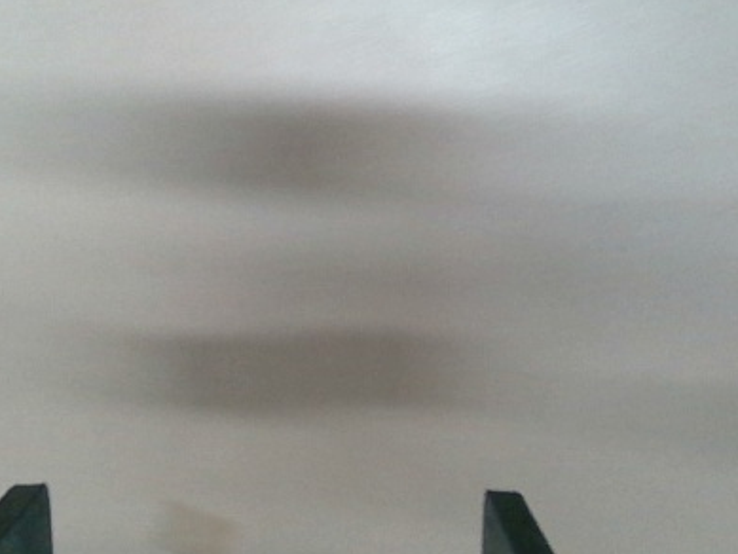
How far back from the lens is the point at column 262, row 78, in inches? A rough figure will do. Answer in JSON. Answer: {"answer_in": 10}
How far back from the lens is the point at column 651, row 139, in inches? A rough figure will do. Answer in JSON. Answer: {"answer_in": 10}
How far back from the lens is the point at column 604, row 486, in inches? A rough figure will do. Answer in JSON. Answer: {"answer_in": 11}
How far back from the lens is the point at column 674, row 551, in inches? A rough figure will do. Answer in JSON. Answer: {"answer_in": 12}
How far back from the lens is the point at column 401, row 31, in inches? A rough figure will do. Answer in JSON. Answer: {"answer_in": 10}
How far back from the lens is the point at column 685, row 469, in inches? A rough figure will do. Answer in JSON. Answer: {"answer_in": 11}
